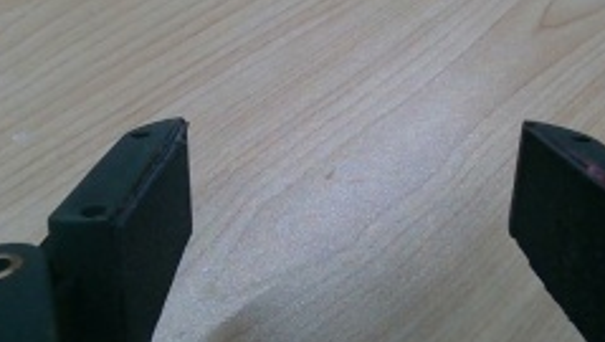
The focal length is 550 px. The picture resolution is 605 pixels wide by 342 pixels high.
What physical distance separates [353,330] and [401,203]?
0.122 ft

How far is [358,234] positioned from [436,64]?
0.225 feet

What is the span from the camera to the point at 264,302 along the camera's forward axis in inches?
5.32

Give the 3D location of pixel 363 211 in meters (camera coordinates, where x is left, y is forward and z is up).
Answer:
(-0.016, 0.149, -0.011)

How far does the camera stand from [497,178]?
15.4 cm

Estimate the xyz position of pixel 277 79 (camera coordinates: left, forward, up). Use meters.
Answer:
(0.008, 0.177, 0.030)

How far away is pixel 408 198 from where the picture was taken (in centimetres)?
15.1

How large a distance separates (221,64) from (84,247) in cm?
12.1

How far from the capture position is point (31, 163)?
161 mm

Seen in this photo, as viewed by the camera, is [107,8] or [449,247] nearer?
[449,247]

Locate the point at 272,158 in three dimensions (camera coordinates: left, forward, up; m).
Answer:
(0.009, 0.159, 0.004)

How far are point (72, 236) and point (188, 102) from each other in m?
0.108

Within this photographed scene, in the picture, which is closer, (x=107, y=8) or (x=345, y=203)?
(x=345, y=203)

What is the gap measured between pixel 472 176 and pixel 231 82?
0.080 m

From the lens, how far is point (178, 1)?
20.2 centimetres

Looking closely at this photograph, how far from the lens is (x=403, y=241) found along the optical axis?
14.3 cm

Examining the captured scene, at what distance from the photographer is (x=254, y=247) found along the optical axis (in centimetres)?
14.3

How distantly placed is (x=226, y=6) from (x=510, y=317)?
14.0cm

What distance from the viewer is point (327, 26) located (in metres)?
0.192

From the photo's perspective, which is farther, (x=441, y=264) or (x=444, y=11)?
(x=444, y=11)

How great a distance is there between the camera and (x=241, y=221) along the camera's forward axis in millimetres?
148
